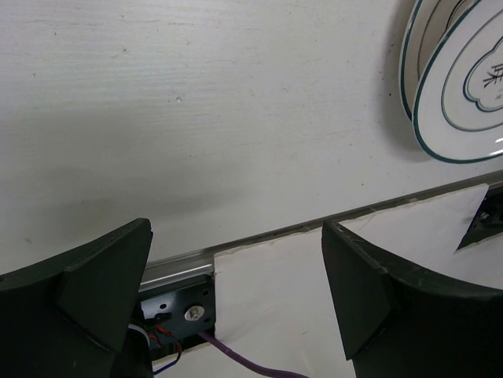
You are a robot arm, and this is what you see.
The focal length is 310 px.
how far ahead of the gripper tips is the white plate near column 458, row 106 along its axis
17 centimetres

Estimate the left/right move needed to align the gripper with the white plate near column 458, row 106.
21 centimetres to the right

